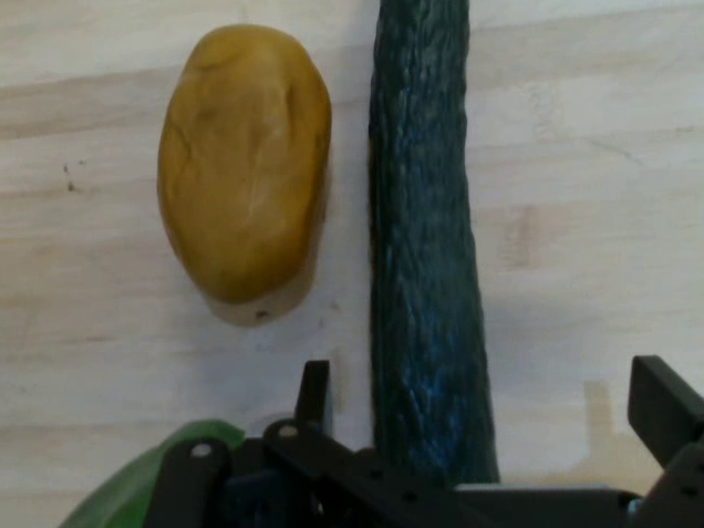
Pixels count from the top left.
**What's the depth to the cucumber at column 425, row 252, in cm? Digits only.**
21.0

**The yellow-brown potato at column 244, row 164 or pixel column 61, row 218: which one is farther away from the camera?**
pixel column 61, row 218

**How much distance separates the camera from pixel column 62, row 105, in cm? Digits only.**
28.4

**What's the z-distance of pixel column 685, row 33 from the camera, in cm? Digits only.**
24.6

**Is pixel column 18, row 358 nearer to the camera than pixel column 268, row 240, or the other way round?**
pixel column 268, row 240

